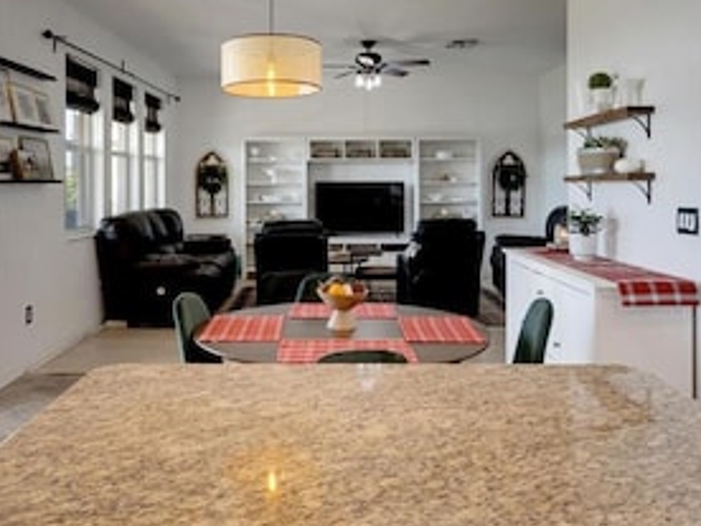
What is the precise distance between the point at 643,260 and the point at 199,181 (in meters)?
6.51

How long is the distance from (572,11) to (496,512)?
14.2 feet

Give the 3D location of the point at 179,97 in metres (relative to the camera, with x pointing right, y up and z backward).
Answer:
(-2.27, 2.21, -8.85)

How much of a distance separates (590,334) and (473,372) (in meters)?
1.66

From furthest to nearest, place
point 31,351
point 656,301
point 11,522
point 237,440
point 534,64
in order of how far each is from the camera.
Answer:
point 534,64 > point 31,351 > point 656,301 > point 237,440 > point 11,522

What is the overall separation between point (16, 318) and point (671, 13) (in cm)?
431

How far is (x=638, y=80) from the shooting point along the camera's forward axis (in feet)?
11.5

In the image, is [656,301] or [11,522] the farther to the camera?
[656,301]

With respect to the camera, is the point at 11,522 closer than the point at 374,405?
Yes

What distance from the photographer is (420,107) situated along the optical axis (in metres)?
8.94

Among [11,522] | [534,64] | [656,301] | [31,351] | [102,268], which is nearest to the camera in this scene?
[11,522]

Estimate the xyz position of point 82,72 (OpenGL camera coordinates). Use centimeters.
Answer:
(-227, 162, -561)

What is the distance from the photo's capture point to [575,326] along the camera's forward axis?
3.37 m

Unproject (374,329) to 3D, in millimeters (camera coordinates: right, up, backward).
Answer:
(90, -247, -2804)

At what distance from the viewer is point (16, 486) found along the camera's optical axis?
1.03 metres

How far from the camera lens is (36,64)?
4757 millimetres

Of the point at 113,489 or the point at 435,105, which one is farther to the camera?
the point at 435,105

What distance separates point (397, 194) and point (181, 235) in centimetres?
287

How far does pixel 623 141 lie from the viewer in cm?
380

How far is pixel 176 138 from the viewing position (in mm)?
8921

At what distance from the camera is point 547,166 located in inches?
355

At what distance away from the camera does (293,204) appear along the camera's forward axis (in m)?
9.12

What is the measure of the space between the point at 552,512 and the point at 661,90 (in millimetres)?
2951
